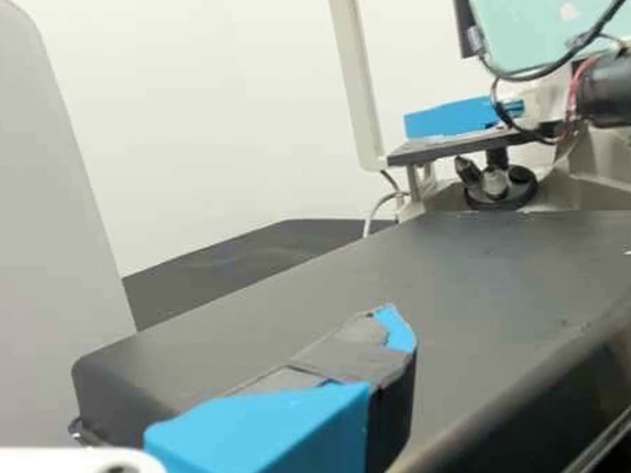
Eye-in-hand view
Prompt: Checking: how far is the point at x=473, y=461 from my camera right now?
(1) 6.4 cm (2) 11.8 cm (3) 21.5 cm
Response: (3) 21.5 cm

